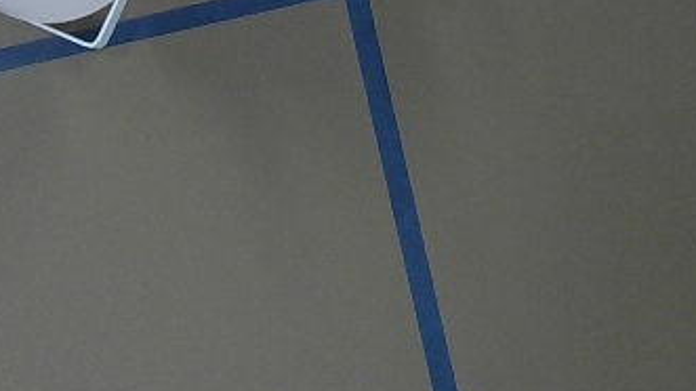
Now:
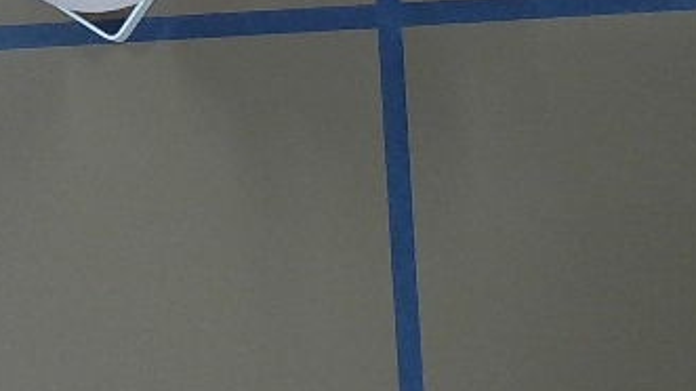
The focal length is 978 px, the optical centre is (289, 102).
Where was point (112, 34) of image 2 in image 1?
[91, 42]
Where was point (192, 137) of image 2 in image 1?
[184, 127]
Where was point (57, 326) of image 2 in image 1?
[87, 328]
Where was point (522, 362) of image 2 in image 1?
[533, 288]
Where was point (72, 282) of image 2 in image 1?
[94, 284]
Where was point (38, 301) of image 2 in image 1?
[65, 307]
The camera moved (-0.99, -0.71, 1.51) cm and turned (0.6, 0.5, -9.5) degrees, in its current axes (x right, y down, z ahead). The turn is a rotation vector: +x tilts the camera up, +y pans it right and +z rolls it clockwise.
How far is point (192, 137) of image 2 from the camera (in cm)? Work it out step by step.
Same point in image 1: (184, 127)
Lens distortion: small
With the camera's turn undone = (184, 127) rotated by (-0.6, -0.5, 9.5) degrees = (172, 119)
Disparity in x = 172 - 192 = -20 px
Pixels from centre = 172 - 289 = -117 px
Depth = (focal length * move right - pixels from centre * move ahead) / disparity = (978 * (-0.99) - (-117) * 1.51) / (-20) = (-968.22 - (-176.67)) / (-20) = -791.55 / (-20) = 39.6 cm
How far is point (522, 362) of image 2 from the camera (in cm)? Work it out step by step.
Same point in image 1: (533, 288)
Lens distortion: small
With the camera's turn undone = (533, 288) rotated by (-0.6, -0.5, 9.5) degrees = (490, 335)
Disparity in x = 490 - 522 = -32 px
Pixels from centre = 490 - 289 = 201 px
Depth = (focal length * move right - pixels from centre * move ahead) / disparity = (978 * (-0.99) - 201 * 1.51) / (-32) = (-968.22 - 303.51) / (-32) = -1271.73 / (-32) = 39.7 cm
